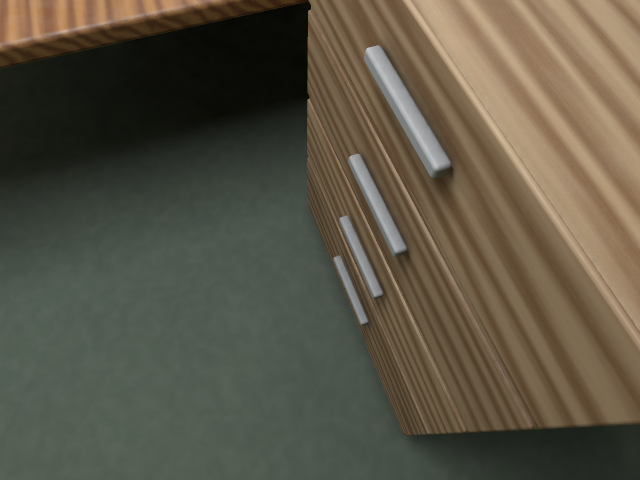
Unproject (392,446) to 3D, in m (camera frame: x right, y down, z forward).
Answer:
(0.215, 0.613, 1.260)

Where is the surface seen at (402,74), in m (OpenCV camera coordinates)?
(0.111, -0.223, 0.572)

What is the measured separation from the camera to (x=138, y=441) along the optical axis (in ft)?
4.085

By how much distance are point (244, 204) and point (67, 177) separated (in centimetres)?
69.0

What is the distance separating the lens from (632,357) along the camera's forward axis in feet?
1.146

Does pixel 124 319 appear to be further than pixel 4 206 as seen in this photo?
No

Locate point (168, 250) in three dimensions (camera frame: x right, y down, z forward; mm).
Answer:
(-538, 37, 1507)

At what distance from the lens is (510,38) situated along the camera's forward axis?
1.643 feet

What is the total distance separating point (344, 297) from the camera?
1.453 m

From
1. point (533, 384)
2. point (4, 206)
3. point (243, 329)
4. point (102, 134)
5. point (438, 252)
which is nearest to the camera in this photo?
point (533, 384)

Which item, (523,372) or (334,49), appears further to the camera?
(334,49)

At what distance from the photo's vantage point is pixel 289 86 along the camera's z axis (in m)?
1.856

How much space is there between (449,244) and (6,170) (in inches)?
68.80

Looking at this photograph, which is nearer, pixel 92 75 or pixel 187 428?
pixel 187 428

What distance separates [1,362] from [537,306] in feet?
5.053

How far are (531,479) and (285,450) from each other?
0.720m

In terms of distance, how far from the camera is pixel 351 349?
137.8 centimetres

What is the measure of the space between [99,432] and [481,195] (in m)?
1.292

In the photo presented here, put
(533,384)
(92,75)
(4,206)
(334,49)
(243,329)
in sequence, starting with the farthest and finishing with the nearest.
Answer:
1. (92,75)
2. (4,206)
3. (243,329)
4. (334,49)
5. (533,384)

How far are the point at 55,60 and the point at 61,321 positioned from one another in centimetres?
121.3

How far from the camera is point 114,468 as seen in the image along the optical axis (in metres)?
1.214

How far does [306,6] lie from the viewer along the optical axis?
208.3 cm

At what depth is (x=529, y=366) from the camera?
49.8cm
